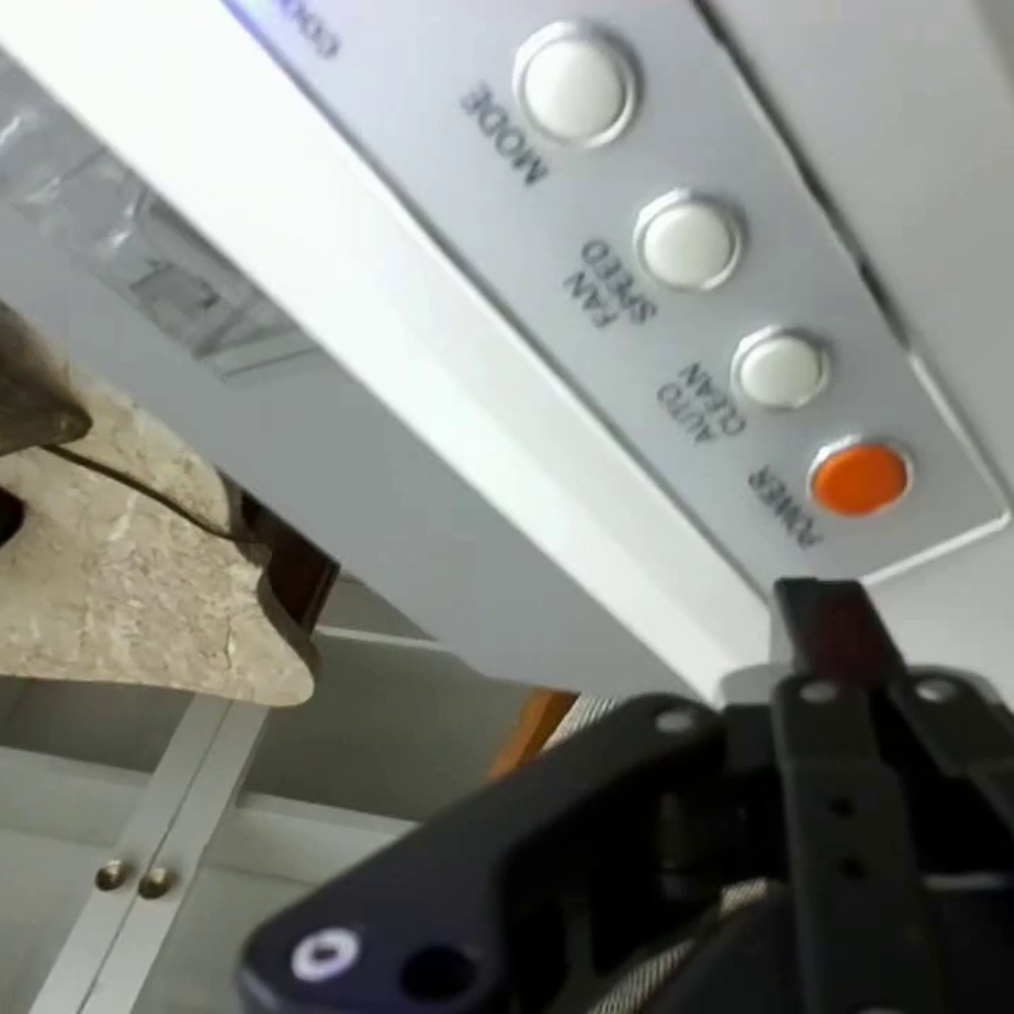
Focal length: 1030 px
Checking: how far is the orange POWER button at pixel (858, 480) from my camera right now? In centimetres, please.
Depth: 16.8 cm.
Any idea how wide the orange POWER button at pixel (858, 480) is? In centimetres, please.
Looks like 1.6 cm.
